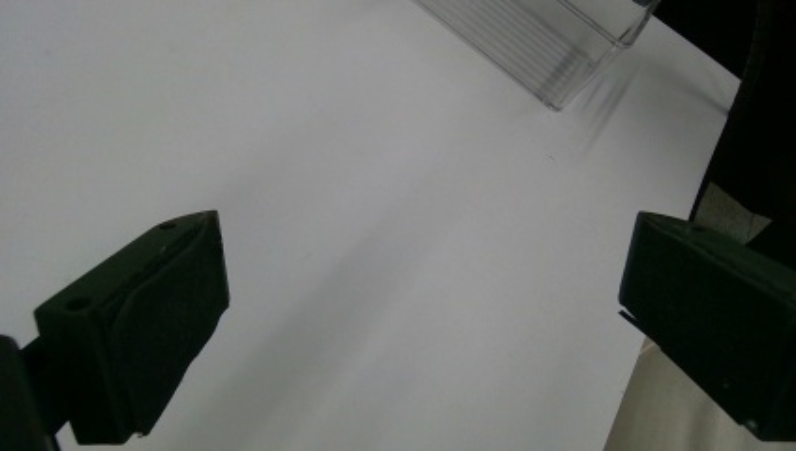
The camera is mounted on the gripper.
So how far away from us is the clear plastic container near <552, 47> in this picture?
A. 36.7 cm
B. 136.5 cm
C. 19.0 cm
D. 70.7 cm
A.

